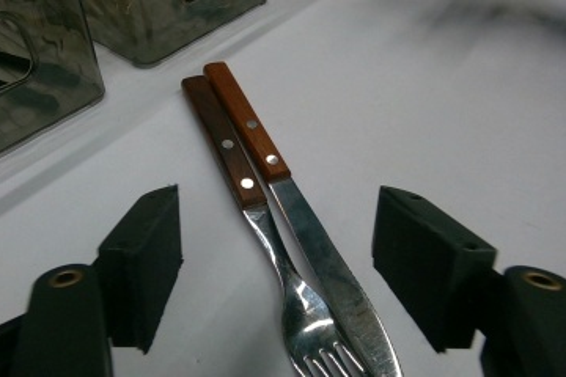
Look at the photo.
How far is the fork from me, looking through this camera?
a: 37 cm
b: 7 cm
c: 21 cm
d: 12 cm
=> d
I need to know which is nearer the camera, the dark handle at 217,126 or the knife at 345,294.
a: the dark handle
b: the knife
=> b
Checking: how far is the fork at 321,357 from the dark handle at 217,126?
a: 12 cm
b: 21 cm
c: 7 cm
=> a
